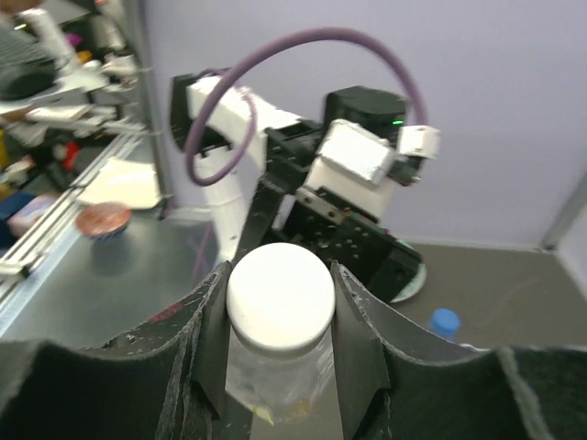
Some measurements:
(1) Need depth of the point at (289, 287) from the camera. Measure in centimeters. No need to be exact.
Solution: 12 cm
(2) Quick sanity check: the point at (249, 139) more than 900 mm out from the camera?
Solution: no
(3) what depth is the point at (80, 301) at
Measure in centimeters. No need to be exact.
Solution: 71 cm
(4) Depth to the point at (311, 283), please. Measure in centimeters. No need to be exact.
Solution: 13 cm
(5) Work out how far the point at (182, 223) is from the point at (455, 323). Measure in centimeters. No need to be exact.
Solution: 68 cm
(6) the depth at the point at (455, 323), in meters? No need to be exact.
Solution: 0.46 m
